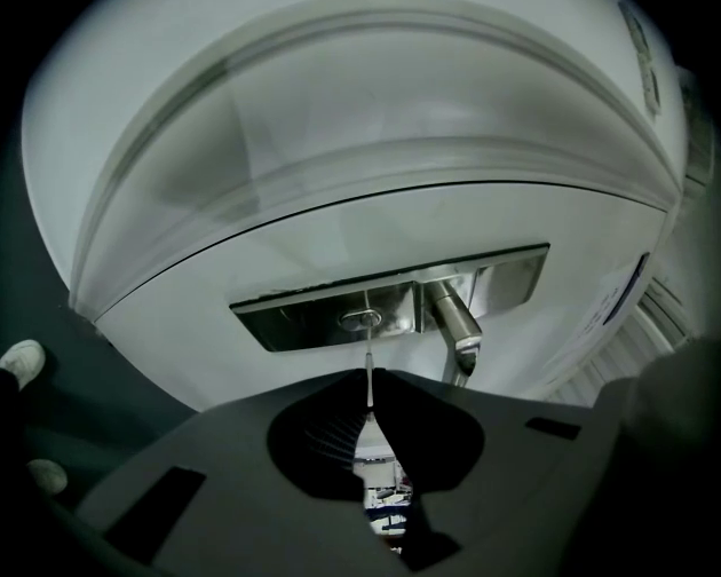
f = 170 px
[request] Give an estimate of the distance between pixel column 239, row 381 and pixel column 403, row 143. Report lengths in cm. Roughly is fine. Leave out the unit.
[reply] 39
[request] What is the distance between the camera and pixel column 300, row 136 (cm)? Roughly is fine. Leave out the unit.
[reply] 8
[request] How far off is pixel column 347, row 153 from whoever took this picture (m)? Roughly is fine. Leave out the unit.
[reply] 0.09
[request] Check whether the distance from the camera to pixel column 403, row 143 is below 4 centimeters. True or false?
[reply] False
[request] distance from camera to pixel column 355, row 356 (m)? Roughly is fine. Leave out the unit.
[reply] 0.21
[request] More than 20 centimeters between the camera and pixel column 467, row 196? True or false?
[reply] False
